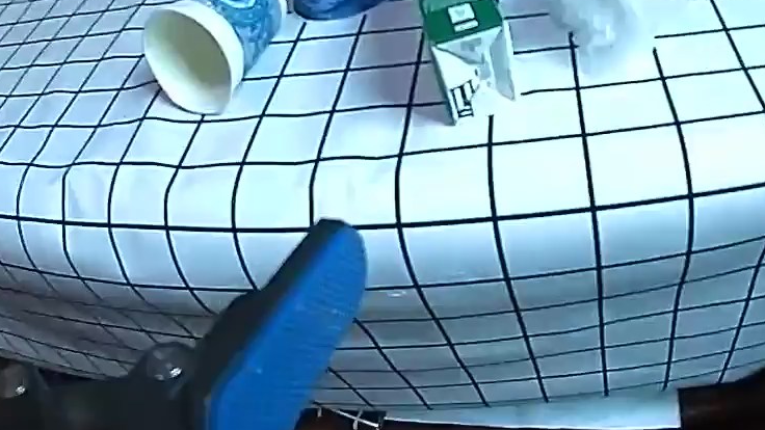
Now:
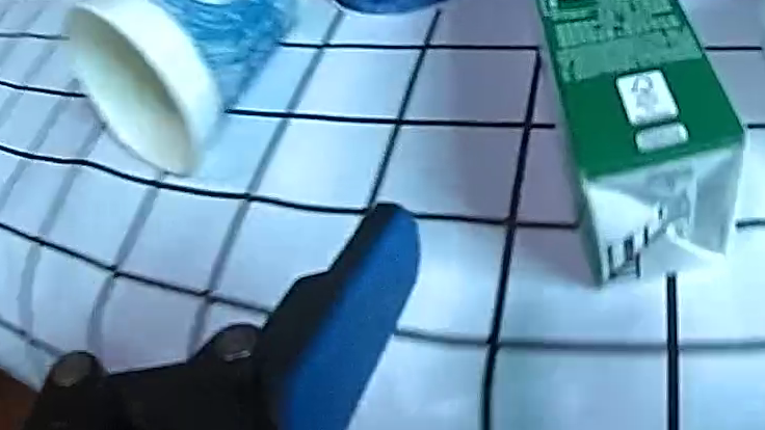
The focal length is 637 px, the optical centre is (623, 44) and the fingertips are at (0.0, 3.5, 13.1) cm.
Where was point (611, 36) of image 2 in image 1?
out of view
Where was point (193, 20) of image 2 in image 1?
[230, 16]
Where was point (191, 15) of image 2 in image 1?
[228, 13]
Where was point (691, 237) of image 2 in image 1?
[496, 89]
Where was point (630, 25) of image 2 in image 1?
out of view
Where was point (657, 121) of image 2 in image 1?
[464, 20]
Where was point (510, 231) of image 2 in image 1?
[409, 108]
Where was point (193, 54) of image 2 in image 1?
[233, 34]
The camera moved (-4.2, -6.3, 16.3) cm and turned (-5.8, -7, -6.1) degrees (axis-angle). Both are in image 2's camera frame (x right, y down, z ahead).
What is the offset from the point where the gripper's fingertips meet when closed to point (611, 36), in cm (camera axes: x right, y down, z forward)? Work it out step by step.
Match in image 1: out of view, so can't triangulate
Estimated depth ≈ 15.6 cm
Right of the camera = (x - centre x) * depth / focal length = (611 - 623) * 15.6 / 637 = -0.3 cm
Down from the camera = (y - centre y) * depth / focal length = (36 - 44) * 15.6 / 637 = -0.2 cm
Offset = (right, down, depth) - fingertips = (-0.3, -0.2, 15.6) - (0.0, 3.5, 13.1) = (-0.3, -3.7, 2.5) cm
Between the fingers? no
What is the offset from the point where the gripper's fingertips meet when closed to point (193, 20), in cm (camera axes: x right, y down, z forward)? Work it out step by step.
Match in image 1: (230, 16)
Lens distortion: too large to triangulate
Estimated depth ≈ 17.1 cm
Right of the camera ≈ -13.8 cm
Down from the camera ≈ -0.8 cm
Offset = (right, down, depth) - fingertips = (-13.8, -0.8, 17.1) - (0.0, 3.5, 13.1) = (-13.8, -4.3, 4.0) cm
Between the fingers? no
